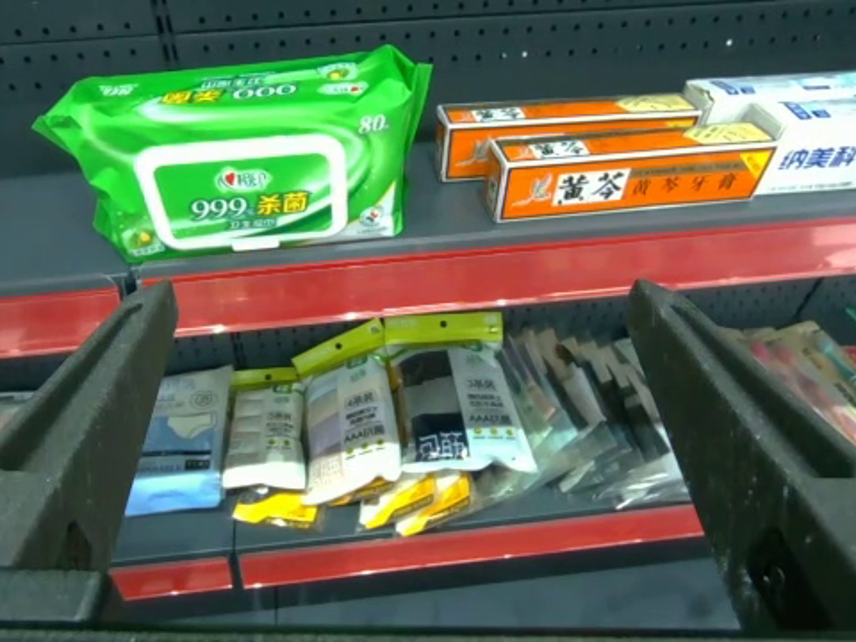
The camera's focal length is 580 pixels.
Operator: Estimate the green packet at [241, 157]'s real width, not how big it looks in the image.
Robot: 10.7 centimeters
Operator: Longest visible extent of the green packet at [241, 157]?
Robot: 18.8 centimeters
